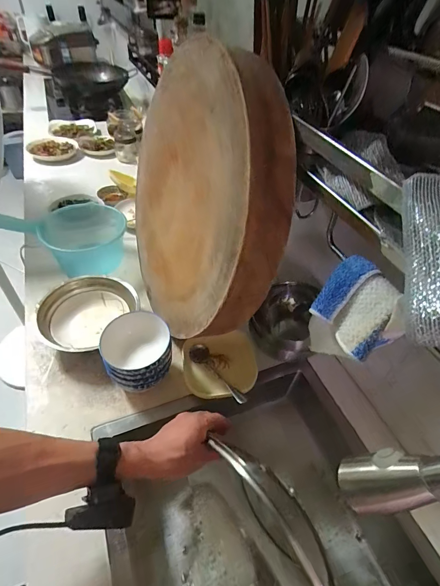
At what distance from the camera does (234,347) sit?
66.1 cm

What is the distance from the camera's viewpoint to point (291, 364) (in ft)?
2.15

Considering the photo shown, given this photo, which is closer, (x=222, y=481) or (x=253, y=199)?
(x=253, y=199)

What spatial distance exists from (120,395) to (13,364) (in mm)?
1326

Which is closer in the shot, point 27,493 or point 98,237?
point 27,493

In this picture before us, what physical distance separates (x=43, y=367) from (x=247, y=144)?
0.56 m

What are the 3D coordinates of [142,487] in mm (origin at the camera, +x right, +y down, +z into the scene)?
(-145, 365, 598)

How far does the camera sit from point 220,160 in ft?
1.40

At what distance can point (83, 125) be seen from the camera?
181.2cm

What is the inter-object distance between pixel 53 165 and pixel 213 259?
127.9 cm

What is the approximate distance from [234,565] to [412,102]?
78.3cm

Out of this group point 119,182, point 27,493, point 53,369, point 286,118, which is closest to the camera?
point 27,493

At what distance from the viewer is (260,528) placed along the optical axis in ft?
1.83

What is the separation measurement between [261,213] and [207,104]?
0.21m

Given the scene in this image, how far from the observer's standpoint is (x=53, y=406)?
0.58 m

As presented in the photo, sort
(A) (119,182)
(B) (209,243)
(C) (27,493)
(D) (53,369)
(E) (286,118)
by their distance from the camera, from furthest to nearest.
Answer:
1. (A) (119,182)
2. (D) (53,369)
3. (B) (209,243)
4. (E) (286,118)
5. (C) (27,493)

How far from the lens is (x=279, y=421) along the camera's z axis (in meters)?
0.73

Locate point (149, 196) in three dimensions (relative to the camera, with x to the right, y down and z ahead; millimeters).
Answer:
(-160, -220, 730)

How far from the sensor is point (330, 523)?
59.5cm

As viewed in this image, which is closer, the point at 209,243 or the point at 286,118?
the point at 286,118

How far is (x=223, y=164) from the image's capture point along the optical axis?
42.0 centimetres

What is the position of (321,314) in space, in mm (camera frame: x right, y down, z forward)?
(124, 27, 388)
